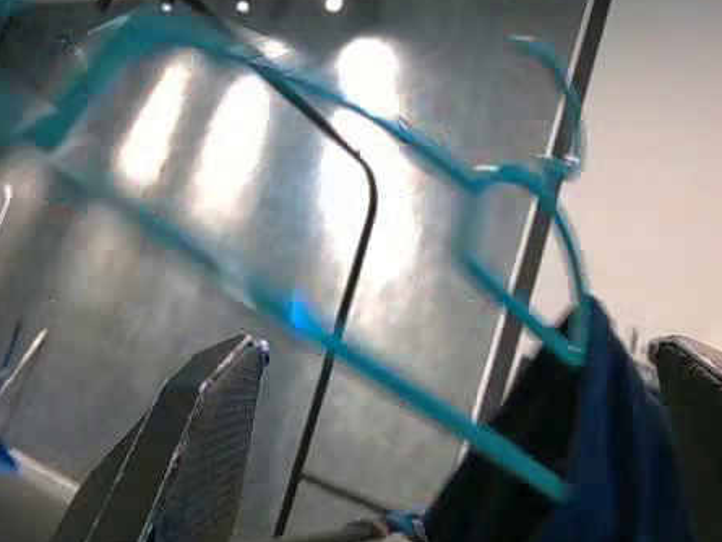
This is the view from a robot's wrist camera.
- What depth does the camera see the surface at (138, 537) at?
- I'd say 6.7 centimetres.
- Between the surface at (672, 435) and the surface at (104, 505), which is further from where the shot was taken?
- The more distant is the surface at (672, 435).
- please estimate depth for the surface at (706, 391)
- It's roughly 8.8 centimetres from the lens.
- Tell me the distance from the viewpoint to the surface at (86, 536).
- Maybe 6.8 centimetres.
- What's the camera's distance to the surface at (685, 383)?
- About 9.4 centimetres.
- how far away is the surface at (218, 451) from the camera in this shot
- The camera is 8.7 centimetres from the surface at (218, 451).
